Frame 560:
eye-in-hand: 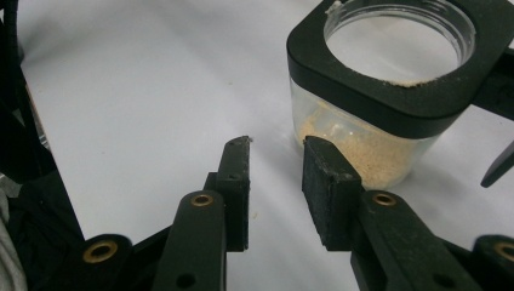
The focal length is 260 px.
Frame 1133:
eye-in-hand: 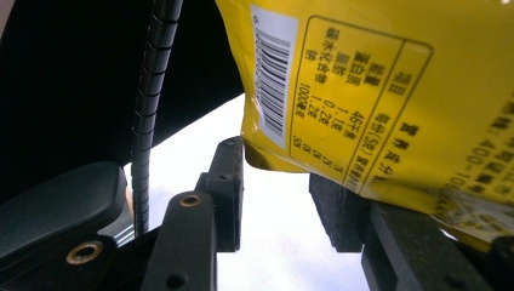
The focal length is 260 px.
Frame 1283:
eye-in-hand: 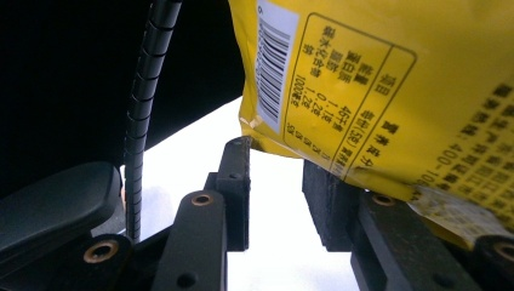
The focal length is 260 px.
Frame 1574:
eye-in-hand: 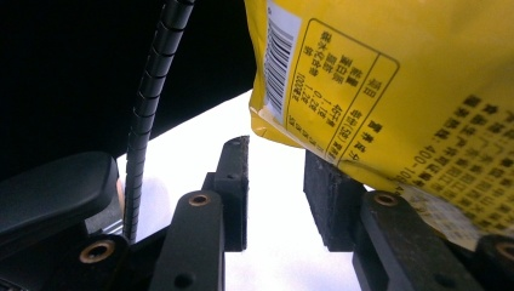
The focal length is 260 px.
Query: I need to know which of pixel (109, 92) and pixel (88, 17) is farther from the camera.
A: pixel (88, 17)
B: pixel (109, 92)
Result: B
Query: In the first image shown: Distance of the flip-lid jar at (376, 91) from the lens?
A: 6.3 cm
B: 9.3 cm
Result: B
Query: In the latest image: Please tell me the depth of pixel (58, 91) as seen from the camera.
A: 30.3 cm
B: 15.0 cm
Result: A
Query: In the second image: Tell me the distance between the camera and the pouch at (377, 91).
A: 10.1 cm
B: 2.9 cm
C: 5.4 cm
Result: C
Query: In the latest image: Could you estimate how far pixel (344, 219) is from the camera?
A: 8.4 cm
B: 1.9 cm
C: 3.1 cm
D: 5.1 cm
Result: A
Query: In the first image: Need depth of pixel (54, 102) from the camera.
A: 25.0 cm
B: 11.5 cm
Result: A
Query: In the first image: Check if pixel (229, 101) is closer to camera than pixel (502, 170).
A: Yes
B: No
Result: B
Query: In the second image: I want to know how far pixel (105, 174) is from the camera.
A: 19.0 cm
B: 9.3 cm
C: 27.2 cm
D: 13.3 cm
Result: C
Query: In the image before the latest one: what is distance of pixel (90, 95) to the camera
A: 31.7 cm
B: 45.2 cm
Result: A
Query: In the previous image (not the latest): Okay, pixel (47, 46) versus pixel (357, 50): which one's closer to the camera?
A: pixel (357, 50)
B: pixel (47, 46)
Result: A
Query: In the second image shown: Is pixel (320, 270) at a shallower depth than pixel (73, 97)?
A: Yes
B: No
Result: A
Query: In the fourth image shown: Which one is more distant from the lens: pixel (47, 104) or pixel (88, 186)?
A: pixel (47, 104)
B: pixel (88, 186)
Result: A
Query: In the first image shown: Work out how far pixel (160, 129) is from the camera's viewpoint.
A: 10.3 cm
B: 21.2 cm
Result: B
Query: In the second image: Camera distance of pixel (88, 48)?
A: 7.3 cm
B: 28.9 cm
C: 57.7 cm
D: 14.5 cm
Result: B
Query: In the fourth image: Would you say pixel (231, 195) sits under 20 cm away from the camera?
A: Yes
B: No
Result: A
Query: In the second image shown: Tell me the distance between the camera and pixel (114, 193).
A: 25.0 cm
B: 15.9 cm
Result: A
